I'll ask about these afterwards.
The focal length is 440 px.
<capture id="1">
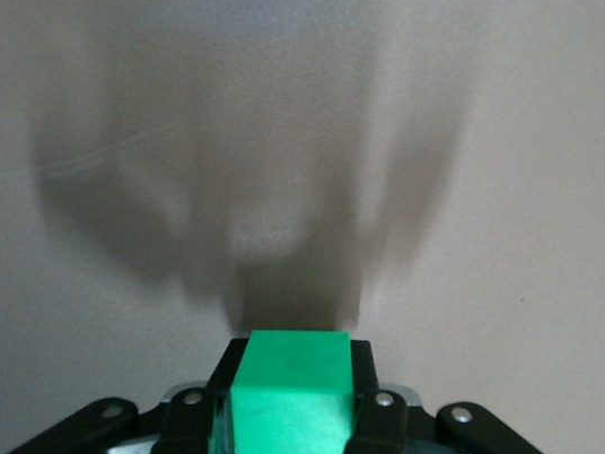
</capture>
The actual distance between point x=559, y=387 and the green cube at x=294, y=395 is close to 13.3 cm.
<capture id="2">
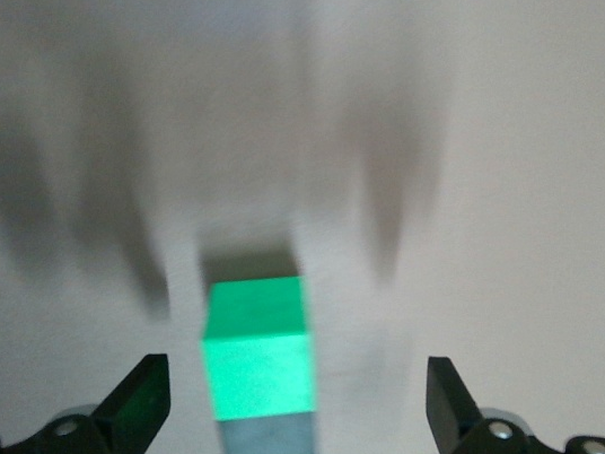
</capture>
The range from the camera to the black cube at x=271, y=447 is 19.0 cm.
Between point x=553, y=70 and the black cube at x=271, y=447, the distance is 18.9 cm.
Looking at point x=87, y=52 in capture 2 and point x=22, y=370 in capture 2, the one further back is point x=22, y=370 in capture 2.
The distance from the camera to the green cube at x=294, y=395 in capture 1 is 12.2 cm.
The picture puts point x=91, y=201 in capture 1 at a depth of 15.6 cm.
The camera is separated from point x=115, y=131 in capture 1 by 14.8 cm.
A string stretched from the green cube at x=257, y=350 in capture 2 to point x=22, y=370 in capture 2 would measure 10.2 cm.
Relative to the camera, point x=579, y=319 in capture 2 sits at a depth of 19.4 cm.
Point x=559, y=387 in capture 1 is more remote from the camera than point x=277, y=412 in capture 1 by 6.2 cm.
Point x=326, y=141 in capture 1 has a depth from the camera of 15.0 cm.
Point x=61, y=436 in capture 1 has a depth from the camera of 10.4 cm.
